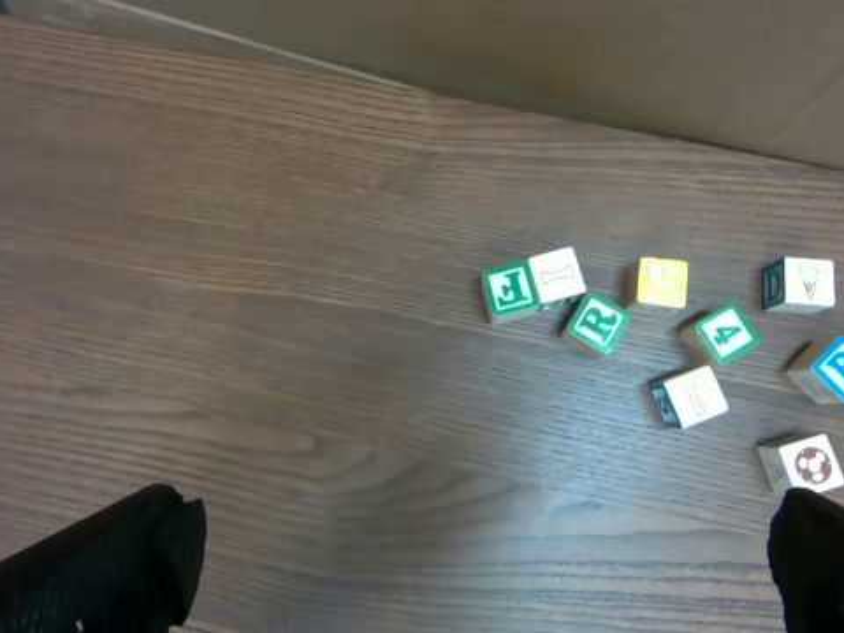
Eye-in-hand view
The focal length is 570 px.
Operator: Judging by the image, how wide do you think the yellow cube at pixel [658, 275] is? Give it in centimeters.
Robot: 3.5
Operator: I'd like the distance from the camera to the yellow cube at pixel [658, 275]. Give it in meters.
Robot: 0.356
